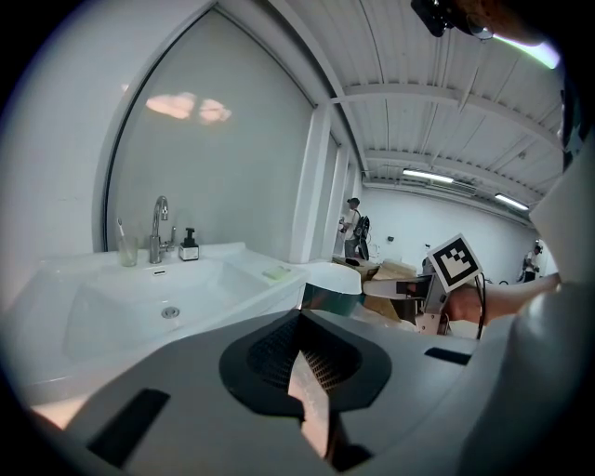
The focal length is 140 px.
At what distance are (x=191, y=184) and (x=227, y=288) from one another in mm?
620

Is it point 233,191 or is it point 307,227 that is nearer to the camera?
point 233,191

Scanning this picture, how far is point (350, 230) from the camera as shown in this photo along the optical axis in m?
2.773

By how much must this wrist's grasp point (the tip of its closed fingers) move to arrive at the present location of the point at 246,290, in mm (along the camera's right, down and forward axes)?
(-221, 171, 443)

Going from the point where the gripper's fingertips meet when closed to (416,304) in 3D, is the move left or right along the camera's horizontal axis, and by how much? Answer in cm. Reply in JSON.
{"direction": "right", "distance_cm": 19.0}

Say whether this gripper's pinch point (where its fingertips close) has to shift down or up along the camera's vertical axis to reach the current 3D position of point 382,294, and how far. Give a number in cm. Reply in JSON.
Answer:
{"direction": "down", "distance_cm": 4.5}

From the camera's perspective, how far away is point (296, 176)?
60.34 inches

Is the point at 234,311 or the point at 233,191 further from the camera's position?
the point at 233,191

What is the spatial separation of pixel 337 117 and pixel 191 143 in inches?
86.14

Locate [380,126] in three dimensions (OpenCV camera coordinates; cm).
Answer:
(156.2, -207.9, 198.2)

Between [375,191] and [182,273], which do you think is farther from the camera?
[375,191]

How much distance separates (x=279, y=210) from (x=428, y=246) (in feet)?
14.859

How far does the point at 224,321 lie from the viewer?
270mm

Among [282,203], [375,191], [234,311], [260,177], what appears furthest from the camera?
[375,191]

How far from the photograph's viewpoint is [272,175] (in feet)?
4.008

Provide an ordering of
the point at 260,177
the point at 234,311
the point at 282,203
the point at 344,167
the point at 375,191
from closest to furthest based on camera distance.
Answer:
the point at 234,311, the point at 260,177, the point at 282,203, the point at 344,167, the point at 375,191

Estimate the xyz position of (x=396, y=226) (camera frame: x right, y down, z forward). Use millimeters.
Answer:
(3058, -348, 3785)

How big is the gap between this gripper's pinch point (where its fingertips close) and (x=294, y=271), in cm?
55.2

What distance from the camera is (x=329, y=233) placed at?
2507 millimetres

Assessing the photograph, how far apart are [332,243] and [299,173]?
1.403 metres

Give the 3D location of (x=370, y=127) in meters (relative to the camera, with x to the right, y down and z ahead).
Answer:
(1.410, -2.122, 2.106)

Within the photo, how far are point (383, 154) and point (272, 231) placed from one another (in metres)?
3.246

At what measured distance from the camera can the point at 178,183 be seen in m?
0.606

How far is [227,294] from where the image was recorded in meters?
0.573

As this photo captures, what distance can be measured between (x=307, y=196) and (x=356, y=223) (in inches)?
61.63

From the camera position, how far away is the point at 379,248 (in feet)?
13.174

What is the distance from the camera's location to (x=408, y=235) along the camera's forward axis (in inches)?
141.80
